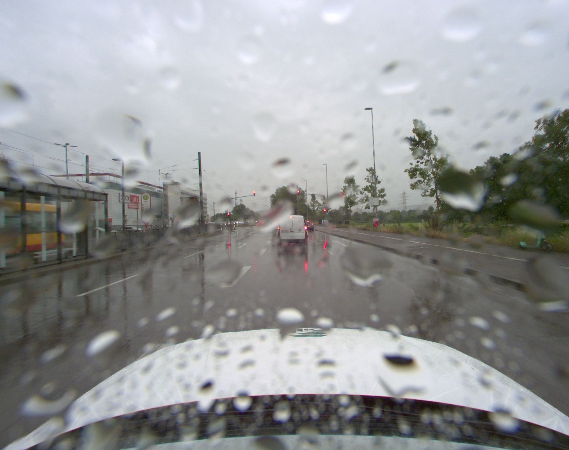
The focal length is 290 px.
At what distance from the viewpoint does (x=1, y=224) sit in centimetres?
844

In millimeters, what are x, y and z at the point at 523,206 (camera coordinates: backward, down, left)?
(-39029, -2599, -34032)

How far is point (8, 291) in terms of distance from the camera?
704cm

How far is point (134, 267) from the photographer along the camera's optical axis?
50.4 ft

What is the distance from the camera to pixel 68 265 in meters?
10.0

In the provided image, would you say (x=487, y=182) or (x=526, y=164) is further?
(x=487, y=182)

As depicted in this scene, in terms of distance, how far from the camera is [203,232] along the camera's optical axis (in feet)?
96.1

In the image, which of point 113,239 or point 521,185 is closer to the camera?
point 113,239

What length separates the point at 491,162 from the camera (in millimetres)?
47007

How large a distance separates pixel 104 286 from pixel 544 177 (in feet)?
155

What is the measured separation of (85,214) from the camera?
1188 cm

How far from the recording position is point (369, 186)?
32.5m

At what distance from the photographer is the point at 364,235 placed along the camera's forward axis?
869 inches

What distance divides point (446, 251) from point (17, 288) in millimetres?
13375

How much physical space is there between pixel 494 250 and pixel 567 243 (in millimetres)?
2042

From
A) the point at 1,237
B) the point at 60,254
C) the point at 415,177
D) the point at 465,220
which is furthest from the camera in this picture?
the point at 465,220

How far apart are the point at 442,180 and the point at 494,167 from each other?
1535 inches

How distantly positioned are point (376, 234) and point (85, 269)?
18.5 meters

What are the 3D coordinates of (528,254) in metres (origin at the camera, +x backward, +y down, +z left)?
(-8.96, 0.93, -7.95)

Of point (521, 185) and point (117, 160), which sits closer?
point (117, 160)

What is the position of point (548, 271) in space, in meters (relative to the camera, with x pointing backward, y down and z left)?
(-6.54, 1.09, -6.30)

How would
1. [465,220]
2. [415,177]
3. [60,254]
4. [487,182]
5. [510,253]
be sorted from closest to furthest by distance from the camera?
[510,253]
[60,254]
[415,177]
[487,182]
[465,220]

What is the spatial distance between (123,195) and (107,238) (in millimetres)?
2600
